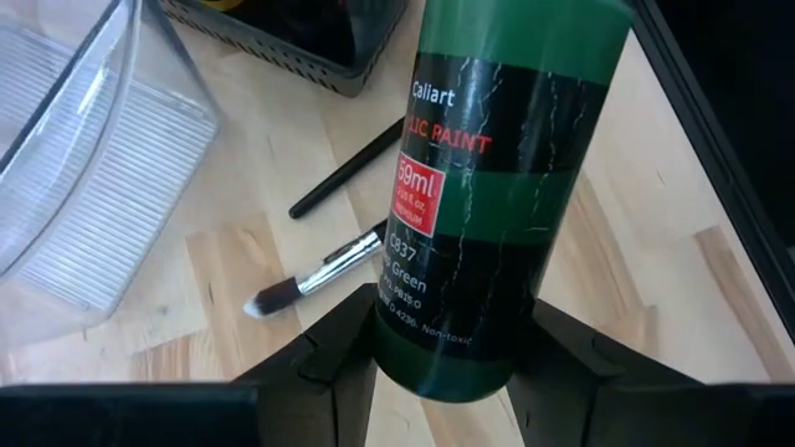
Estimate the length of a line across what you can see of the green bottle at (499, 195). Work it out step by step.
Actual span ≈ 3.2 cm
Opposite edges: (394, 176), (565, 207)
Span in pixels = √((565 - 394)² + (207 - 176)²) = 174 px
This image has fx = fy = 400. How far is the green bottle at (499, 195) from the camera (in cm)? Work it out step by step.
Depth = focal length × actual span / span in pixels = 400 × 3.2 / 174 = 7.4 cm
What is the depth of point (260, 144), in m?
0.22
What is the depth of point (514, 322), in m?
0.08
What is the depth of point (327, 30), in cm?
22.4
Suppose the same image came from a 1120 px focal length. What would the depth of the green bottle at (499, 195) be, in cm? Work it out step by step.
Depth = focal length × actual span / span in pixels = 1120 × 3.2 / 174 = 20.6 cm
